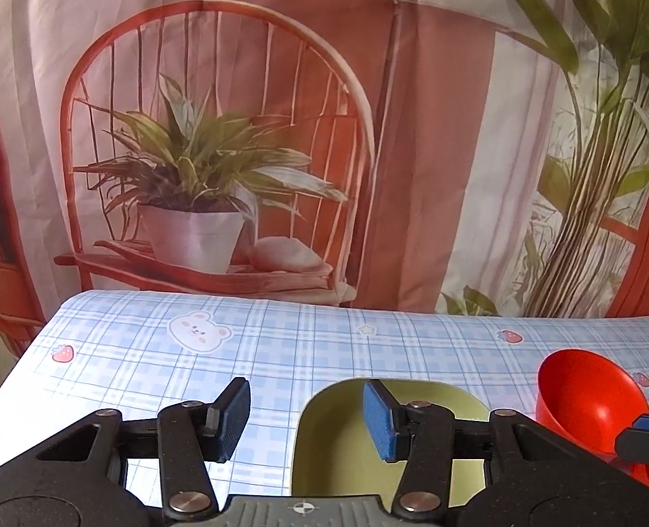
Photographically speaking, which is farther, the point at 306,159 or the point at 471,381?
the point at 306,159

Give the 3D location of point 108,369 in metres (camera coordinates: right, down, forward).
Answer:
(-0.182, 0.087, 0.291)

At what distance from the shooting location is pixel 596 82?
332 millimetres

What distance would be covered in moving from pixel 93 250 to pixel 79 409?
1.029ft

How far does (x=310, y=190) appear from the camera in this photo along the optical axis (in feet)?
1.412

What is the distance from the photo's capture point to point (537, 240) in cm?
44.1

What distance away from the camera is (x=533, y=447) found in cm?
7.6

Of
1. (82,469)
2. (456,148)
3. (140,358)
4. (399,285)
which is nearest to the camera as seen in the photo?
(82,469)

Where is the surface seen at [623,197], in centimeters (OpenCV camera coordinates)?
(38.5, -9.3, 39.4)

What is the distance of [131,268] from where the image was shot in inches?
19.75

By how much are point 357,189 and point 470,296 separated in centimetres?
21.1

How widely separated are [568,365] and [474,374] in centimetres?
8.8

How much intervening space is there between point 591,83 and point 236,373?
0.480 meters

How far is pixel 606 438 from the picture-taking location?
0.246 meters

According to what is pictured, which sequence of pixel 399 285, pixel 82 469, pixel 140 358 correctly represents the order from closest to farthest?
pixel 82 469 < pixel 140 358 < pixel 399 285

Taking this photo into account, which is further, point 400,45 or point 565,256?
point 565,256

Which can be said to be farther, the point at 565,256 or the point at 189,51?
the point at 565,256

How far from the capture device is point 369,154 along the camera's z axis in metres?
0.406

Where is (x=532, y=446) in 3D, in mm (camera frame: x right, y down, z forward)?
(49, 42, 76)

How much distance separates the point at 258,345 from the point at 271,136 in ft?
0.706

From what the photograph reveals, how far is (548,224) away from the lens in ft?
1.410

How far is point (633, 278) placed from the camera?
43.7 centimetres

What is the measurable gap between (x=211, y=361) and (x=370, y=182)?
0.814 ft
